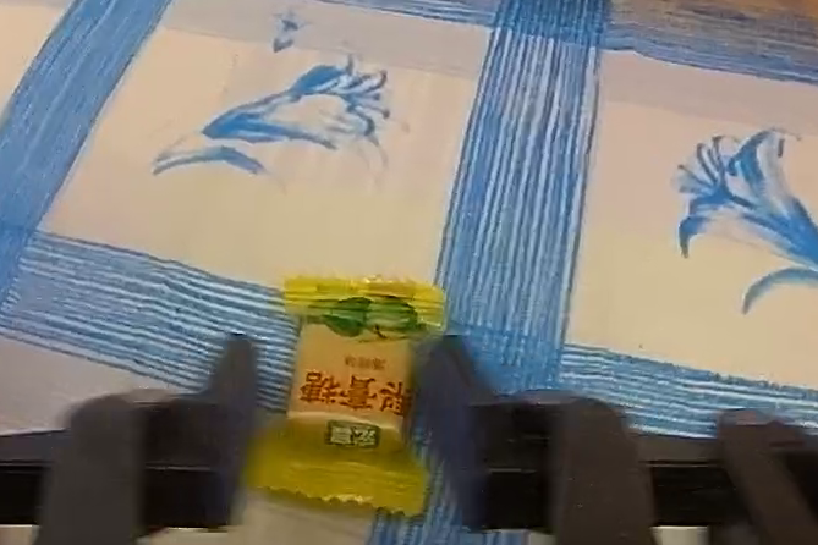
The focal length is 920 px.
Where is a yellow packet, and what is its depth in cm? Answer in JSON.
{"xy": [341, 449], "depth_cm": 13.9}
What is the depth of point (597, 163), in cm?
20.0
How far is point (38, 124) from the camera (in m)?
0.217
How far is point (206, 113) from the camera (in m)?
0.217
